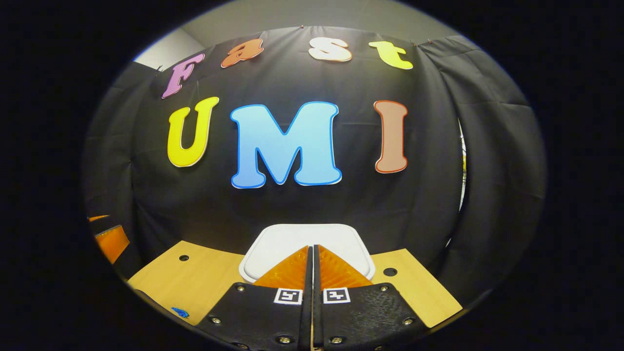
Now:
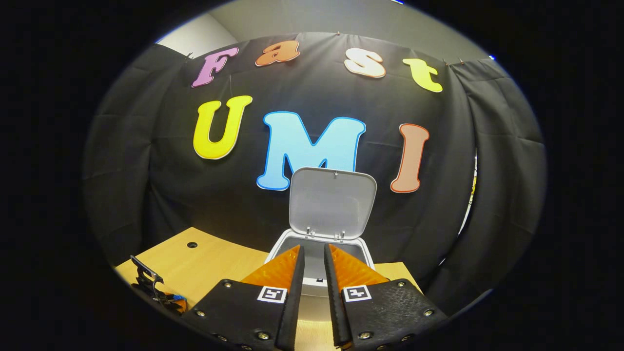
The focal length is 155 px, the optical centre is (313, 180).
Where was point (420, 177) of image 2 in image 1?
[405, 154]
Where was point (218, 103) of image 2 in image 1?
[187, 109]
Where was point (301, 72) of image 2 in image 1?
[265, 66]
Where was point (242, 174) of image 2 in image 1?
[216, 177]
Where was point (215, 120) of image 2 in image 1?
[186, 126]
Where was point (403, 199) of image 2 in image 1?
[393, 180]
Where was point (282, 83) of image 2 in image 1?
[246, 79]
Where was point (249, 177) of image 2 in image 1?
[224, 179]
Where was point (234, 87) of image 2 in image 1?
[202, 91]
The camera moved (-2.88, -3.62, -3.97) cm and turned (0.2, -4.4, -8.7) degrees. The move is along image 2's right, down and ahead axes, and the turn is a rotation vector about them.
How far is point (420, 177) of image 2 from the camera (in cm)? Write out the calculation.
In image 1: (405, 154)
Lens distortion: too large to triangulate
Depth ≈ 52.0 cm
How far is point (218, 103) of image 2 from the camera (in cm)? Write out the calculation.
In image 1: (187, 109)
Lens distortion: too large to triangulate
Depth ≈ 49.9 cm
